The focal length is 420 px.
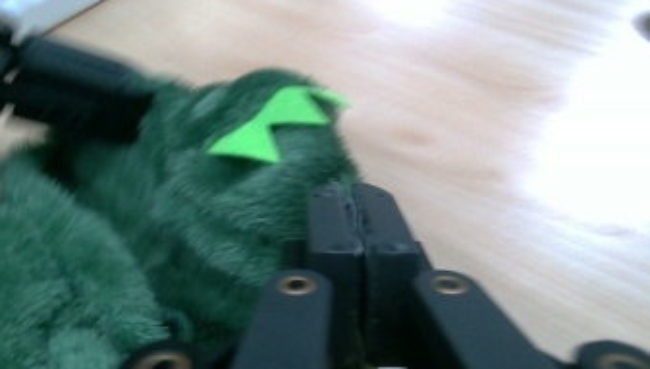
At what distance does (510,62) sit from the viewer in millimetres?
228

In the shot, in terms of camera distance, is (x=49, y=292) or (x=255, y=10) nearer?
(x=49, y=292)

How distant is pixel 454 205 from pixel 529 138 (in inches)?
2.19

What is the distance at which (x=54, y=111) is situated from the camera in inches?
5.05

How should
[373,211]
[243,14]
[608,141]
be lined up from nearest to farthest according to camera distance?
[373,211], [608,141], [243,14]

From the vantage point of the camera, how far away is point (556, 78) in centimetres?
22.0

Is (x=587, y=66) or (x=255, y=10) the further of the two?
(x=255, y=10)

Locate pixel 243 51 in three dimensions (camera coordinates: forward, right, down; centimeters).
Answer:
(23.8, -4.6, -7.5)

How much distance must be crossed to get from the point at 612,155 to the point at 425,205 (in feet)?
0.294

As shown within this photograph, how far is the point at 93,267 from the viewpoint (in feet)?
0.317

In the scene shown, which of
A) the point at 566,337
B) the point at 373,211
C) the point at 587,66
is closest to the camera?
the point at 373,211

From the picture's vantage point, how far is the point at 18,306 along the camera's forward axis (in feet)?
0.292

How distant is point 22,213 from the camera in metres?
0.104

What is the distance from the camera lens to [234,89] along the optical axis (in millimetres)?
129

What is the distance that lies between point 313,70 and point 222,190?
0.138 meters

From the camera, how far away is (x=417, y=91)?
0.701ft

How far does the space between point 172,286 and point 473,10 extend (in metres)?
0.243

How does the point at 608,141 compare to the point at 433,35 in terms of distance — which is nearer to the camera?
the point at 608,141

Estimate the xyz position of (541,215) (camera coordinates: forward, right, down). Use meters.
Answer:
(0.166, 0.085, 0.012)

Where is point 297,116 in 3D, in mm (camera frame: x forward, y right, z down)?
(115, -7, -18)

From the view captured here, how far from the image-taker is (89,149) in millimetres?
133

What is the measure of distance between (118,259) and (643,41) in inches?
11.22

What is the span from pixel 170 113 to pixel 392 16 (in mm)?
172
